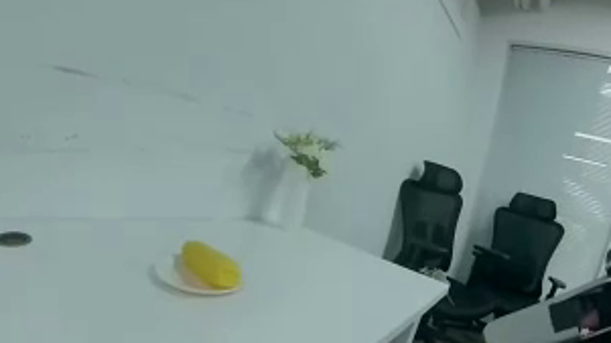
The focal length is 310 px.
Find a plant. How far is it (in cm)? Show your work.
Position in the image: (307, 151)
Edge pixels: (277, 137), (321, 158)
Apparent size = sqrt((321 - 277)^2 + (158 - 137)^2) = 49 px
Actual size: about 14.7 cm
Depth = focal length * actual size / apparent size = 310 * 14.7 / 49 = 93.0 cm
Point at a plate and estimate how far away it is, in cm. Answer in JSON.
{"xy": [171, 272], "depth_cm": 48.0}
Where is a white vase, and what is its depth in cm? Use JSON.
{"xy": [285, 212], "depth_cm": 97.1}
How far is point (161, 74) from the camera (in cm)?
65.3
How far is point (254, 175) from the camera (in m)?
0.97
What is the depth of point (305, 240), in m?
0.91
